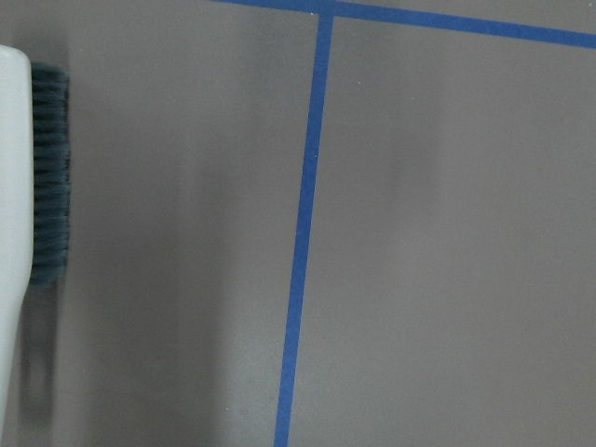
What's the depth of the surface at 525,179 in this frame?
approximately 0.314 m

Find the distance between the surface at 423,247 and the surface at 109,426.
approximately 0.265 m

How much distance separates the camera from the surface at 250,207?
approximately 0.309 m

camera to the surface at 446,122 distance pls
approximately 0.310 m

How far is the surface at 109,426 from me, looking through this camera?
approximately 0.315 m

